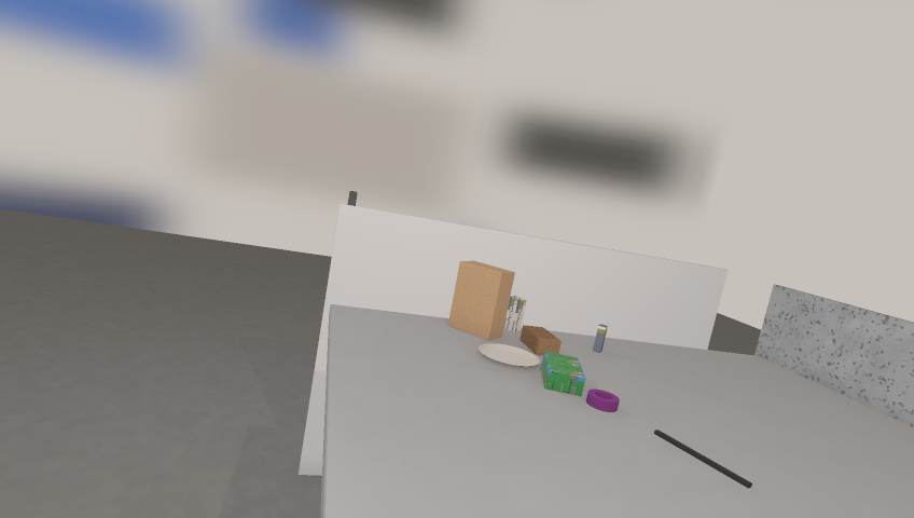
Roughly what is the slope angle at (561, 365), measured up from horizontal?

Approx. 0°.

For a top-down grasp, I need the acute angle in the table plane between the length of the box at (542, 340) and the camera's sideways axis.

Approx. 75°.

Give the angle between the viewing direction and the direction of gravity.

Approx. 82°.

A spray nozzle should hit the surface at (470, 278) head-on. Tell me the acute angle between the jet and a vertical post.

Approx. 90°.

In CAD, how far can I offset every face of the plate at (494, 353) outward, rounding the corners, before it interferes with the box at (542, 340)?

Approx. 3 cm.

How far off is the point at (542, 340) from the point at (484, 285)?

Approx. 19 cm.

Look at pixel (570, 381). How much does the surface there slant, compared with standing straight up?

Approx. 1°.

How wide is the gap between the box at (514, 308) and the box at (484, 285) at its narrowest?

Approx. 7 cm.

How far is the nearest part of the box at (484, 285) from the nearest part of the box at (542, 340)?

Approx. 5 cm.

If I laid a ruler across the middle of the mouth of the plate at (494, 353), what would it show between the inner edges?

Approx. 13 cm.

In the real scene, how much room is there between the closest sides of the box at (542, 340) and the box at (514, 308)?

Approx. 6 cm.

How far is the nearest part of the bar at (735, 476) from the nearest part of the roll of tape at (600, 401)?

Approx. 8 cm.

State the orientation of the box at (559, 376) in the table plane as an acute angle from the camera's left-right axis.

Approx. 84°.

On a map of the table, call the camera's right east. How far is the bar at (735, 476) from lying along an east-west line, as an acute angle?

Approx. 57°.

